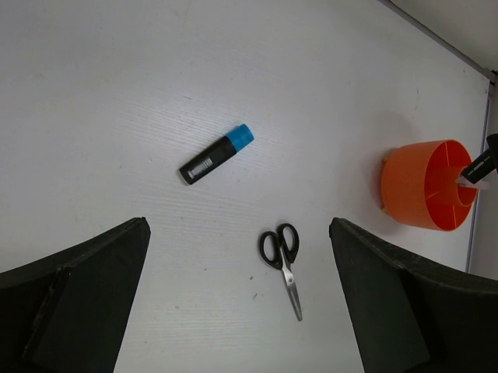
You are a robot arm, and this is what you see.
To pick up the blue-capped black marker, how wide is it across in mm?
26 millimetres
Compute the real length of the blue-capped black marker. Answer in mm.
106 millimetres
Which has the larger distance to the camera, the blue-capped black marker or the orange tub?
The orange tub
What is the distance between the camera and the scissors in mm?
442 millimetres
